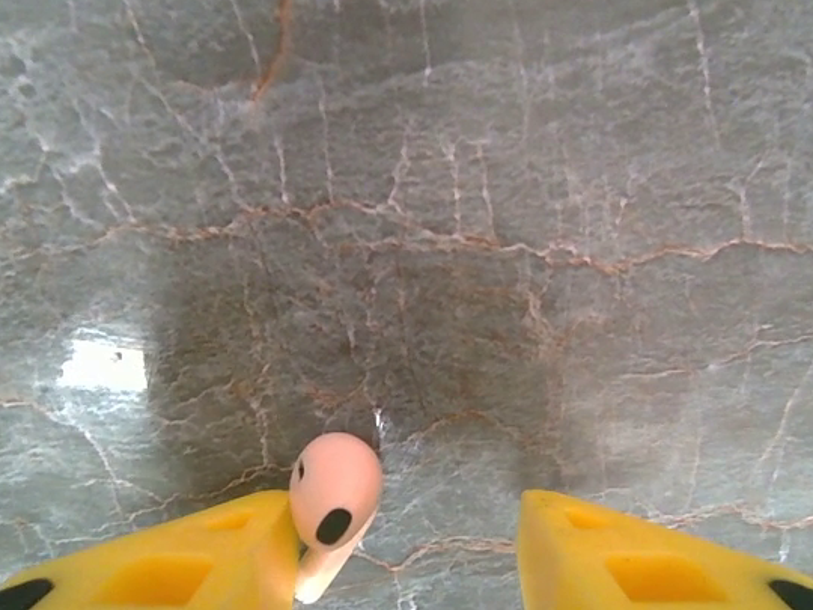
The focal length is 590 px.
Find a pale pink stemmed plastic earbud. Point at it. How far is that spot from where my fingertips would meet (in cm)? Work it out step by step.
Where the fingertips would meet: at (408, 516), depth ~ 9.3 cm
Pale pink stemmed plastic earbud: at (337, 479), depth ~ 8.6 cm
Ahead = object depth - fingertip depth = 8.6 - 9.3 = -0.7 cm
Right of the fingertips ~ -1.0 cm
Down from the fingertips ~ -0.8 cm
Total distance = sqrt(ahead**2 + right**2 + down**2) = sqrt((-0.7)**2 + (-1.0)**2 + (-0.8)**2) = 1.5 cm
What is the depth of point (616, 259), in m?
0.085
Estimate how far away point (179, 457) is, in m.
0.089
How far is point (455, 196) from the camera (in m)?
0.078
